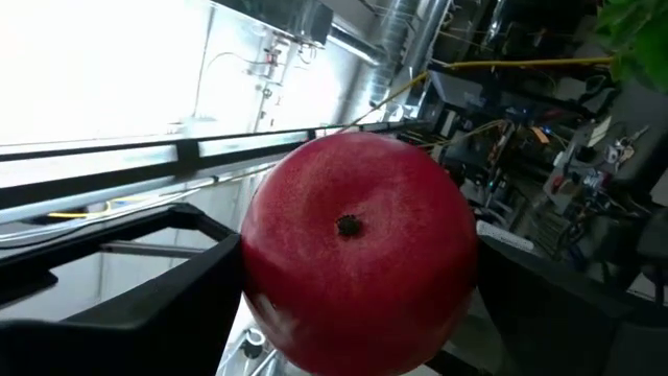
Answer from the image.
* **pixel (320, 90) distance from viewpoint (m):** 3.7
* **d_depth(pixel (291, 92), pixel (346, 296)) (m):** 3.1
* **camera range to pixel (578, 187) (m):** 1.0
